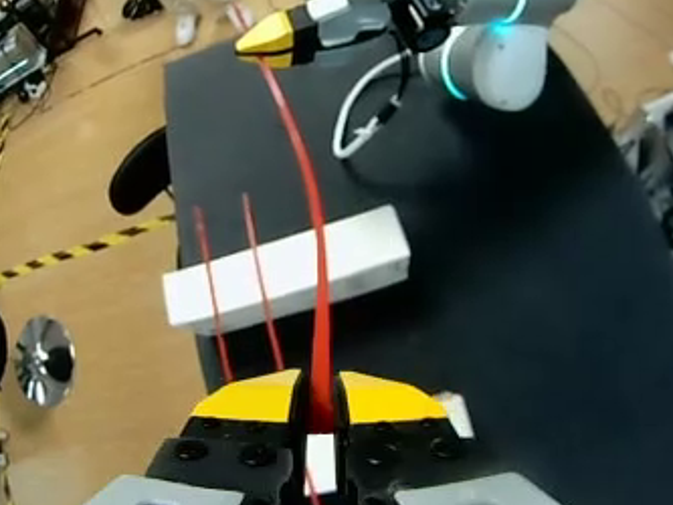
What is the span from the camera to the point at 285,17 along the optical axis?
12.06 inches

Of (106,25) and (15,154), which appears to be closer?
(15,154)

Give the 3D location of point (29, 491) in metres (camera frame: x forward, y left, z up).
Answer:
(1.260, 1.271, -1.090)

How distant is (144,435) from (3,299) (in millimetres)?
978

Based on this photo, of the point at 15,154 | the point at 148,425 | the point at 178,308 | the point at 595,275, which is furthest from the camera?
the point at 15,154

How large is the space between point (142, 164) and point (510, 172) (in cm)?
72.4

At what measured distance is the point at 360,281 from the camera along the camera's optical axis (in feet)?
1.59

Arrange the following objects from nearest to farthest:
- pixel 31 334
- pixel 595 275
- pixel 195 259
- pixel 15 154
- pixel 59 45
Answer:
pixel 595 275 < pixel 195 259 < pixel 31 334 < pixel 15 154 < pixel 59 45

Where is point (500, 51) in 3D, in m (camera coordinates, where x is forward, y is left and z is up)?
(0.414, -0.185, 0.218)

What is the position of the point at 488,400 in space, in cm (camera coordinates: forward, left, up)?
(49.4, -18.8, -19.1)

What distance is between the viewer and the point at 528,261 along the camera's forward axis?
1.762 feet

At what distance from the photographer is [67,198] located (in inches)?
64.26

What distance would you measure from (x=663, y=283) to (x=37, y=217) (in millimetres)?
2190

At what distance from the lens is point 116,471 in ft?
4.15

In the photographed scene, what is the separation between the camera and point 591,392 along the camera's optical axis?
18.56 inches

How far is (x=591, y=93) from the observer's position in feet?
4.72

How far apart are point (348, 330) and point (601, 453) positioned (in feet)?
1.28

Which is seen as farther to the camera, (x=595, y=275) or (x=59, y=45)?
(x=59, y=45)

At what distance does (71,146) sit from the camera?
1721 millimetres

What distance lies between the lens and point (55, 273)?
1.53m

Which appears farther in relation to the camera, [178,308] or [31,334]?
[31,334]

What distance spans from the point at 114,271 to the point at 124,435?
0.62 metres

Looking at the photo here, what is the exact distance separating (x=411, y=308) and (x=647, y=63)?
184.4 centimetres
